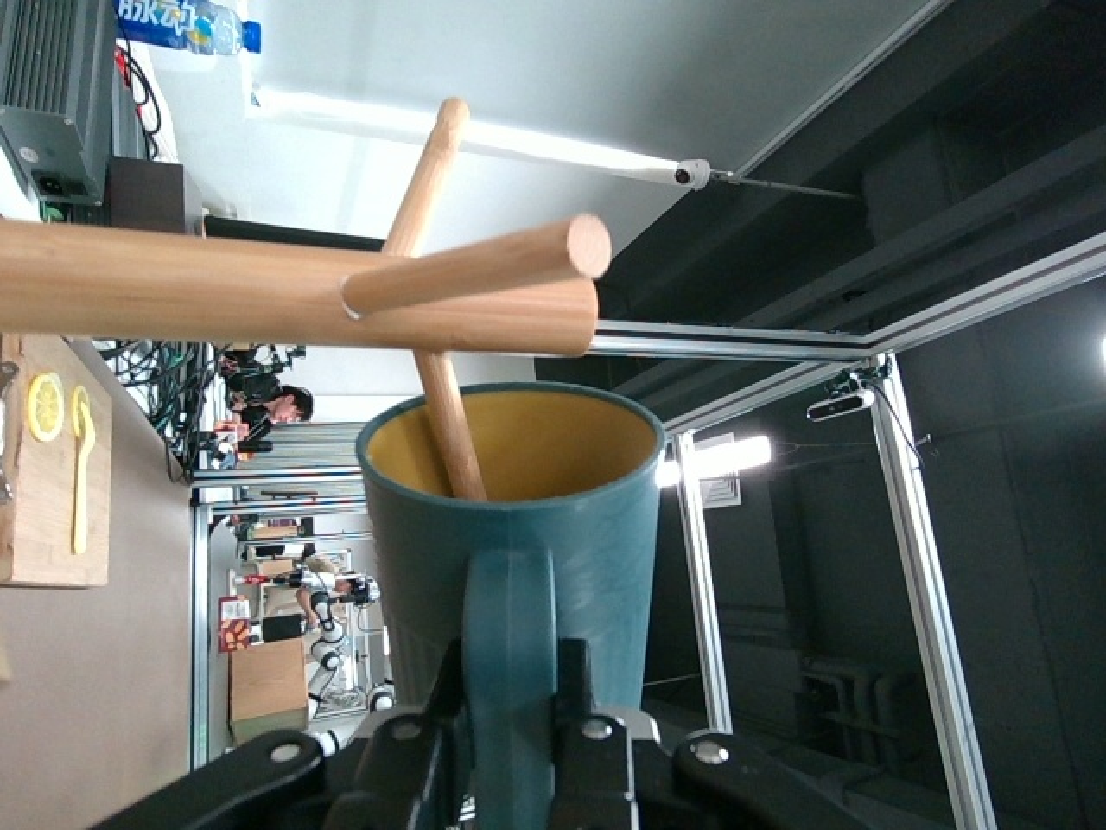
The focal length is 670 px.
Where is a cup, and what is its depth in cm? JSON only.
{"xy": [540, 562], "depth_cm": 13.2}
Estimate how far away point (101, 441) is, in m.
0.808
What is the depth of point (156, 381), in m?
1.273
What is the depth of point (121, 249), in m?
0.143
